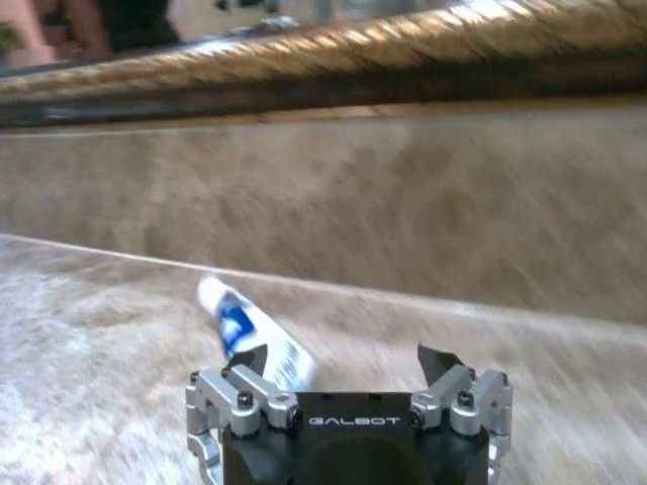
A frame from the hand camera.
1. Depth-wise, the spot at pixel (52, 381) or the spot at pixel (167, 419): which comes first?
[A] the spot at pixel (167, 419)
[B] the spot at pixel (52, 381)
A
2. The trash at (253, 333) — depth?
[A] 43 cm
[B] 28 cm
[C] 18 cm
[D] 12 cm
B
3. Determine the distance from the trash at (253, 333) to the spot at pixel (167, 419).
[A] 2 cm
[B] 4 cm
[C] 8 cm
[D] 1 cm
C
4. Which is farther out, the spot at pixel (333, 276) or the spot at pixel (88, 175)?
[A] the spot at pixel (333, 276)
[B] the spot at pixel (88, 175)
B
5. The spot at pixel (371, 144) is it farther from camera than the spot at pixel (261, 305)?
[A] Yes
[B] No
B
6. distance from camera to the spot at pixel (117, 169)?
[A] 79 cm
[B] 19 cm
[C] 39 cm
C
7. I need the actual distance from the spot at pixel (52, 381) to the spot at pixel (88, 175), not the on-screen one.
[A] 40 cm
[B] 21 cm
B
8. How distant is the spot at pixel (371, 144) from the spot at pixel (261, 305)?
[A] 16 cm
[B] 28 cm
A
